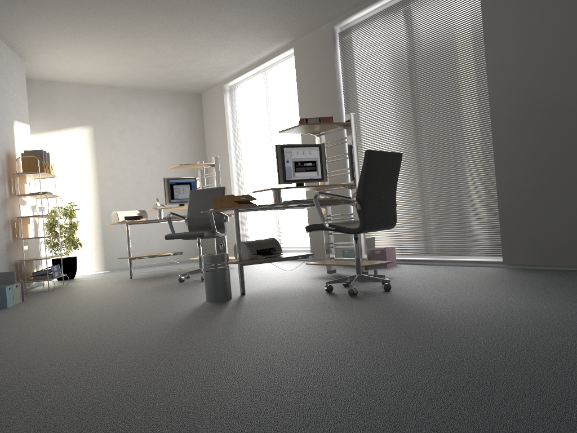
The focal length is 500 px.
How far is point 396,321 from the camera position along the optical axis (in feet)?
8.90

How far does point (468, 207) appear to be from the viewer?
4880 millimetres

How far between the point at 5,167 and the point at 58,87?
7.84ft

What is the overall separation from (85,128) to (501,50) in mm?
6124

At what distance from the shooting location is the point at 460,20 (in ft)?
15.8

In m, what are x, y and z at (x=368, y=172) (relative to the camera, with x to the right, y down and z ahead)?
(0.57, -0.31, 3.57)

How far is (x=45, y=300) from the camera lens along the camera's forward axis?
495 cm

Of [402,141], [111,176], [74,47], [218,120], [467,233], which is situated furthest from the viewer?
[218,120]

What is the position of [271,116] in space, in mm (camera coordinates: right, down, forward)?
(-257, -1494, 7465)

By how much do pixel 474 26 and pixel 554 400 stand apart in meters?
4.08

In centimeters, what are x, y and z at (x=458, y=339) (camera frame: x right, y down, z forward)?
(77, 55, 226)

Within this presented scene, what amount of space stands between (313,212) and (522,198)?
291 cm

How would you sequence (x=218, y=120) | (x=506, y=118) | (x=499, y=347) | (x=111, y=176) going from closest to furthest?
(x=499, y=347) < (x=506, y=118) < (x=111, y=176) < (x=218, y=120)

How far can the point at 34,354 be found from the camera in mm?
2657

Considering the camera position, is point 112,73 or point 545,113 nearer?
point 545,113

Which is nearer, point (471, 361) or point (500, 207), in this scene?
point (471, 361)

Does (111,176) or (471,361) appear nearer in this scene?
(471,361)

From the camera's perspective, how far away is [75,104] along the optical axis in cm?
779

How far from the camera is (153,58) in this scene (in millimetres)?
7006

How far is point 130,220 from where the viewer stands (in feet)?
21.3

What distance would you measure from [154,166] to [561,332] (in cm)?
731

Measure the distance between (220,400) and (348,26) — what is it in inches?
213

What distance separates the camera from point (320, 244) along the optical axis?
21.8 feet
